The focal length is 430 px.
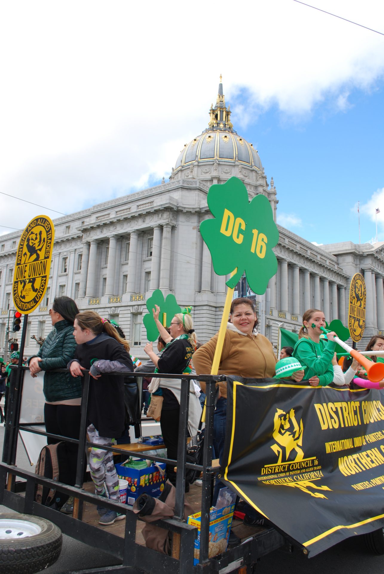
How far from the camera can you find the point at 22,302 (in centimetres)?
478

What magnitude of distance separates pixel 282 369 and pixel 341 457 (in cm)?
95

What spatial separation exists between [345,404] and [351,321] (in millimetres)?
3888

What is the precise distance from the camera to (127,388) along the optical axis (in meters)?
4.10

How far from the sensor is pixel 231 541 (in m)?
2.72

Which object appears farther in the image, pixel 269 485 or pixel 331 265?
pixel 331 265

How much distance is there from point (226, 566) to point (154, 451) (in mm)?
1913

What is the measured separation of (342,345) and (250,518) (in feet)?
5.67

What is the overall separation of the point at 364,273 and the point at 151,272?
3966 cm

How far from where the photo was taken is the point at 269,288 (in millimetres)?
49125

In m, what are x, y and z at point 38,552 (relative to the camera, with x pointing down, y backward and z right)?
(1.54, -2.49, -0.89)

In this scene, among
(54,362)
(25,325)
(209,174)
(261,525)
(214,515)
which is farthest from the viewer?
(209,174)

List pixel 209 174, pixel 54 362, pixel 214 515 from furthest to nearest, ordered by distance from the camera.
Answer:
pixel 209 174 > pixel 54 362 > pixel 214 515

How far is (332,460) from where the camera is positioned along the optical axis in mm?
3539

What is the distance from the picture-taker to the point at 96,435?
12.4ft

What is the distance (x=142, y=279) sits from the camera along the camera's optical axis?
47188mm

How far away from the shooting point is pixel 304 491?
2980 mm

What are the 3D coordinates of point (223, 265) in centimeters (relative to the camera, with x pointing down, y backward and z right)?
(-16, -331, 24)

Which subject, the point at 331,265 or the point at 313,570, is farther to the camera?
the point at 331,265

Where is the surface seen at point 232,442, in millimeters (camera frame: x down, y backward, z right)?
(948, -2637, 250)

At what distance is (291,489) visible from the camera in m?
2.91

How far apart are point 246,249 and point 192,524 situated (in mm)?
2022

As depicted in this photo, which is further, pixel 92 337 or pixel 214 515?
pixel 92 337
